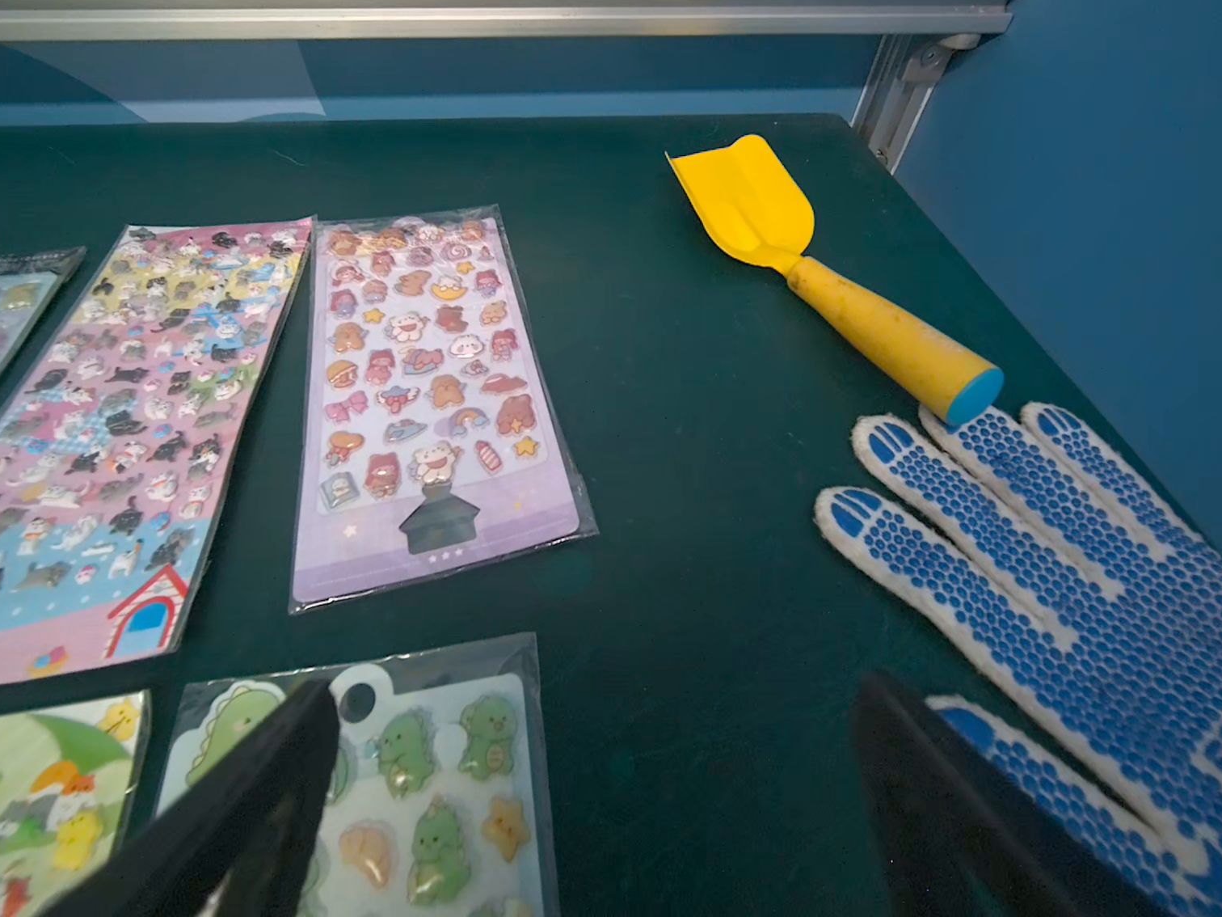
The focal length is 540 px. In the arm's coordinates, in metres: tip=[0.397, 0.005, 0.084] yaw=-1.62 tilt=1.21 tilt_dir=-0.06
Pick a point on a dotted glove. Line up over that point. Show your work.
Dotted glove: at (1102, 586)
Where the gripper would land: (584, 806)
Offset right in the picture ≈ 0.183 m
Offset up in the picture ≈ 0.063 m
Picture right, in the arm's axes = (cos(yaw), sin(yaw)) = (cos(-1.62), sin(-1.62)) = (-0.049, -0.999)
Picture up, in the arm's axes = (-sin(yaw), cos(yaw)) = (0.999, -0.049)
Move = offset right * picture right + offset up * picture up = 0.183 * (-0.049, -0.999) + 0.063 * (0.999, -0.049) = (0.054, -0.186) m
Target = tip + move = (0.397, 0.005) + (0.054, -0.186) = (0.451, -0.181) m
Distance to move = sqrt(0.054^2 + (-0.186)^2) = 0.194 m
Lined up to begin with (within 0.02 m)? 0.194 >= 0.02, so no
